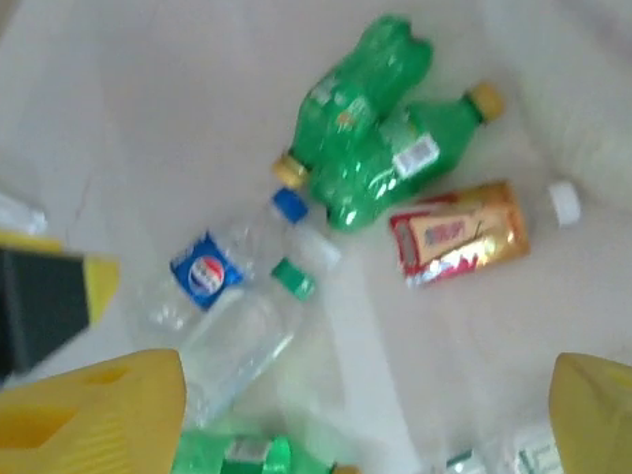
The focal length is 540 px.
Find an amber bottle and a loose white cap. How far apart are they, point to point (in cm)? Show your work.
Amber bottle: pixel (460, 230), depth: about 36.8 cm
Loose white cap: pixel (563, 202), depth: about 36.8 cm
Difference across the image: about 7.3 cm
Depth difference = 36.8 - 36.8 = 0.0 cm
Straight-line distance = sqrt(difference across the image^2 + depth difference^2) = sqrt(7.3^2 + 0.0^2) = 7.3 cm
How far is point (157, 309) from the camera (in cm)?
42.4
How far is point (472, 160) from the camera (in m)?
0.43
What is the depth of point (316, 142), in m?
0.42
